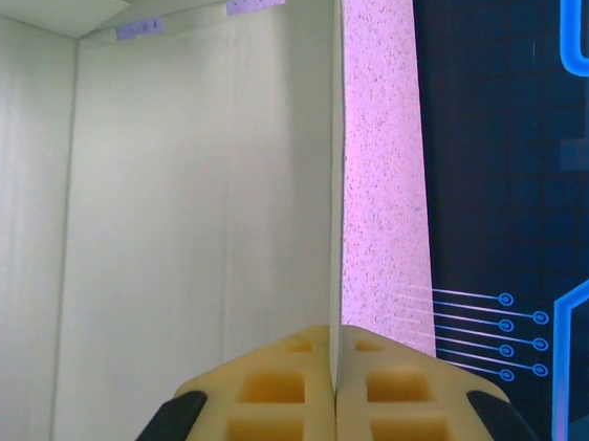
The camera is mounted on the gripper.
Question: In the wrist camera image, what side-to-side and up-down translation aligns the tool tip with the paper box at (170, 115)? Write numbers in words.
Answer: Five centimetres left and four centimetres up

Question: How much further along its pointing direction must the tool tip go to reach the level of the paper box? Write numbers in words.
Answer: Six centimetres

